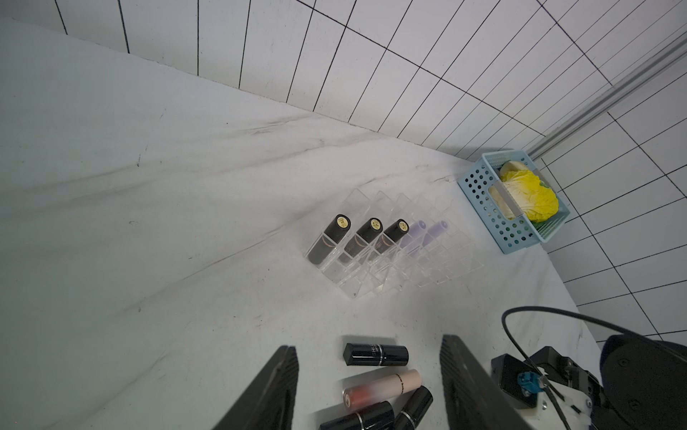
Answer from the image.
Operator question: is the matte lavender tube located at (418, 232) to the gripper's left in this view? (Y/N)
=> N
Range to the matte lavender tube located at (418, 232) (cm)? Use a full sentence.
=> From the viewpoint of this photo, the matte lavender tube located at (418, 232) is 31.0 centimeters away.
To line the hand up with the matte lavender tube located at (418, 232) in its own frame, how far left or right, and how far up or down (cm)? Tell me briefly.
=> You'd move 8.1 centimeters right and 6.9 centimeters down.
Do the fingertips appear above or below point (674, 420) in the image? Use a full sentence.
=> The fingertips appear above point (674, 420) in the image.
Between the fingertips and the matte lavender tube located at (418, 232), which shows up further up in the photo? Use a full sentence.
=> The matte lavender tube located at (418, 232) is further up in the photo.
